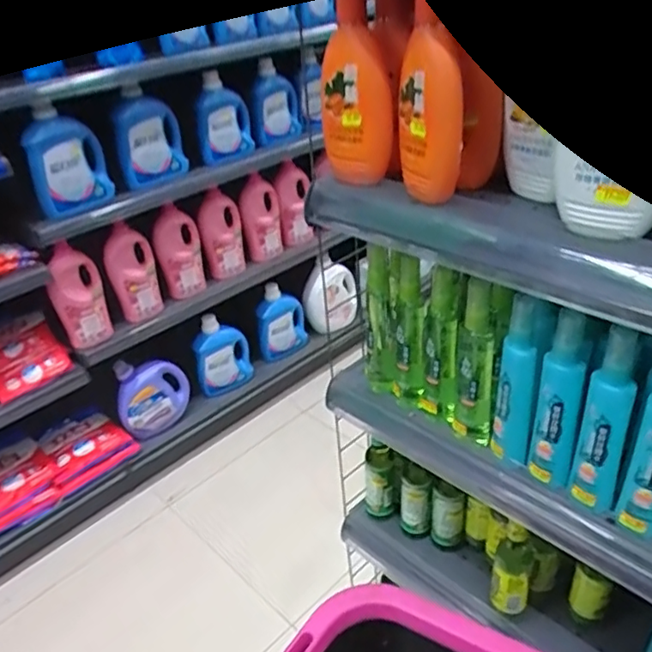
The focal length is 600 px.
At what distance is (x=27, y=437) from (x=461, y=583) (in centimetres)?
151.7

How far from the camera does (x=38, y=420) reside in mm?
1815

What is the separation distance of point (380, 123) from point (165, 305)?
1477 millimetres

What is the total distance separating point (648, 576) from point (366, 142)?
45.4cm

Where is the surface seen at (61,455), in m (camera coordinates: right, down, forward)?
(-0.779, 0.380, 1.761)

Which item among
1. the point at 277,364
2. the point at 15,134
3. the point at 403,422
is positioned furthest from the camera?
the point at 277,364

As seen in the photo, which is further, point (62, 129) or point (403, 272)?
point (62, 129)

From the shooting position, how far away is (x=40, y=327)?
5.911ft

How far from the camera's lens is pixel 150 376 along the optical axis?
6.155 feet

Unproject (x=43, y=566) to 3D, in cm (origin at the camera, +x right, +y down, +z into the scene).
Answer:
(-80.3, 68.4, 169.9)

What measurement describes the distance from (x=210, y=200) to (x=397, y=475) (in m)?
1.35

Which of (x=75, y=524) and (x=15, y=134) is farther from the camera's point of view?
(x=75, y=524)

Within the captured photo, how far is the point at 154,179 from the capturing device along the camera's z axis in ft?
5.84

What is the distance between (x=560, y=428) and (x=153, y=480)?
1704 millimetres

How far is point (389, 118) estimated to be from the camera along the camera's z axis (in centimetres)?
52.9

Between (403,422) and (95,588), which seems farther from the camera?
(95,588)

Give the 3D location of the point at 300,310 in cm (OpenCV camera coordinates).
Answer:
(-9.5, -5.7, 225.4)

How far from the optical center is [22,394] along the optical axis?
5.179 ft

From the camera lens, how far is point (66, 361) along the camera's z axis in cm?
166.0

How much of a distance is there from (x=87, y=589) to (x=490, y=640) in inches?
60.41

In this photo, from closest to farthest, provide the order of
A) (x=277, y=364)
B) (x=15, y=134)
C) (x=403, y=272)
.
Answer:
(x=403, y=272)
(x=15, y=134)
(x=277, y=364)

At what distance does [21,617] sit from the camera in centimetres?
160.5

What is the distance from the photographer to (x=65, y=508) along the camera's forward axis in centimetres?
173.6
